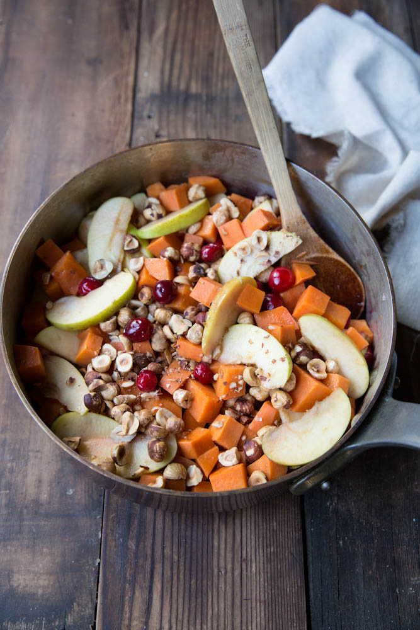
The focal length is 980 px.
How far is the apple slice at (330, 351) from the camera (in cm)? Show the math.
Endpoints: (303, 316), (364, 393)
True span ~ 6.6 cm
Apparent span = sqrt((364 - 303)**2 + (393 - 316)**2) = 98 px
Distance = focal length * true span / apparent span = 980 * 6.6 / 98 = 66.0 cm
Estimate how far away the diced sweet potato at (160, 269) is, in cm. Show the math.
Endpoints: (144, 266), (173, 267)
True span ~ 2.0 cm
Apparent span = sqrt((173 - 144)**2 + (267 - 266)**2) = 29 px
Distance = focal length * true span / apparent span = 980 * 2.0 / 29 = 67.6 cm
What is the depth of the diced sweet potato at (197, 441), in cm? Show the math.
Endpoints: (179, 450), (211, 436)
True span ~ 2.3 cm
Apparent span = sqrt((211 - 179)**2 + (450 - 436)**2) = 35 px
Distance = focal length * true span / apparent span = 980 * 2.3 / 35 = 64.4 cm
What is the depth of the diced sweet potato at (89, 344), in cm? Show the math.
Endpoints: (94, 327), (85, 366)
True span ~ 2.7 cm
Apparent span = sqrt((94 - 85)**2 + (366 - 327)**2) = 40 px
Distance = focal length * true span / apparent span = 980 * 2.7 / 40 = 66.2 cm
